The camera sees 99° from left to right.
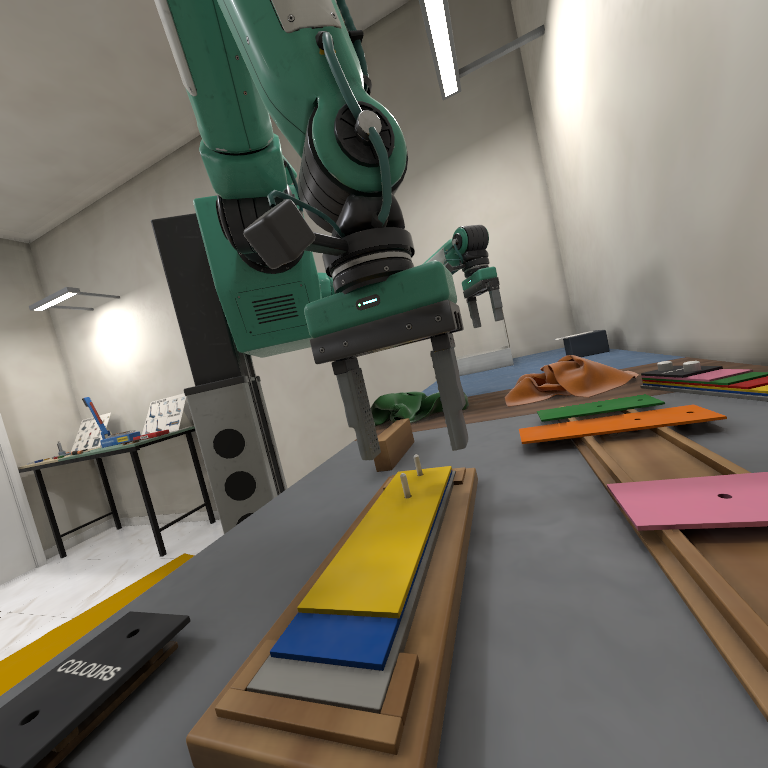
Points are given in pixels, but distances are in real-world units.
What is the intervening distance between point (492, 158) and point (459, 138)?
0.212m

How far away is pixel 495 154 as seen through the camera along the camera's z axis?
1.689 meters

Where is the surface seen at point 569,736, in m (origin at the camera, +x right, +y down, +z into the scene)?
(0.062, 0.117, 0.109)

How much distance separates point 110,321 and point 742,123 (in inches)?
144.90

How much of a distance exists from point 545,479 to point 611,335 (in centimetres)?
112.2

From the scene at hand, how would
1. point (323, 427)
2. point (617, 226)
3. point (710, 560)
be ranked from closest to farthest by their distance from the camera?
point (710, 560)
point (617, 226)
point (323, 427)

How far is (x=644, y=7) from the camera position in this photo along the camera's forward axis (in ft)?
1.998

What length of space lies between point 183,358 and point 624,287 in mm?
2804

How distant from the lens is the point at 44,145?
2057mm

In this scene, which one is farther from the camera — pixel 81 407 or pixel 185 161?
pixel 81 407

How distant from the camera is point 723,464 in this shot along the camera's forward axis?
0.750 ft

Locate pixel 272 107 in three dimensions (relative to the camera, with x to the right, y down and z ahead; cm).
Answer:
(-7.9, -19.7, 23.4)

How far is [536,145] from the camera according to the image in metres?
1.625

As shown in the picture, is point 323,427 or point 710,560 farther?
point 323,427

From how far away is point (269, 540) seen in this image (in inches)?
11.96

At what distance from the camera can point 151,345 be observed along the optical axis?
2681mm

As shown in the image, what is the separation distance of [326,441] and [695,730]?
7.315 feet

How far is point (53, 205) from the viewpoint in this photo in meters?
2.599

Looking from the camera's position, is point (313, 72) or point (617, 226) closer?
point (313, 72)

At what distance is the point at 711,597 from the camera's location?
0.138 m

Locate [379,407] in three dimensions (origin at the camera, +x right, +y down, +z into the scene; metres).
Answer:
(-0.010, 0.052, 0.730)

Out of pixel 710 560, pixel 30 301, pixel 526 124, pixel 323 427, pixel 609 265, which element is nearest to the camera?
pixel 710 560

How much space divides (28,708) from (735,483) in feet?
1.291
